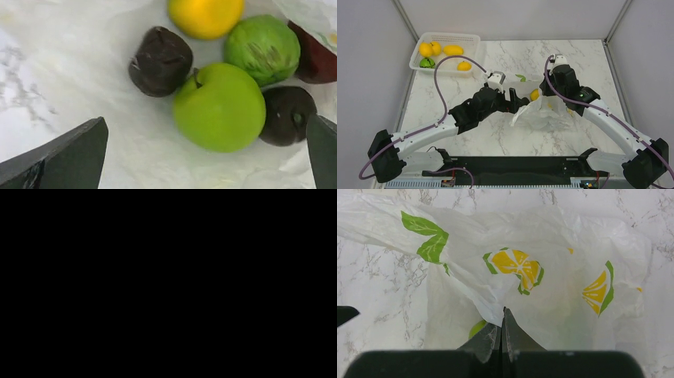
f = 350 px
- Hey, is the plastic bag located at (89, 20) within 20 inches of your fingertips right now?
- yep
